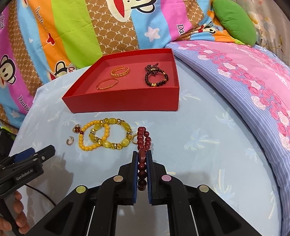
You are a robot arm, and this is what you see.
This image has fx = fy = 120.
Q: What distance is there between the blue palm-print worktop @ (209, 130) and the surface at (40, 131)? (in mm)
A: 396 millimetres
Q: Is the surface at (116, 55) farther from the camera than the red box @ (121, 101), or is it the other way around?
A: the surface at (116, 55)
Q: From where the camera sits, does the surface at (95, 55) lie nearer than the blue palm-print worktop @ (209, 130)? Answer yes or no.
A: no
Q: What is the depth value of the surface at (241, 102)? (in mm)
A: 164 millimetres
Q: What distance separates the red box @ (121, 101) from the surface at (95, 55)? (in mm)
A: 323 millimetres
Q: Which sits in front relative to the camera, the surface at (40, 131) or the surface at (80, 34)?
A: the surface at (40, 131)
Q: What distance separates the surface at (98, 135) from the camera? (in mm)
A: 201 millimetres
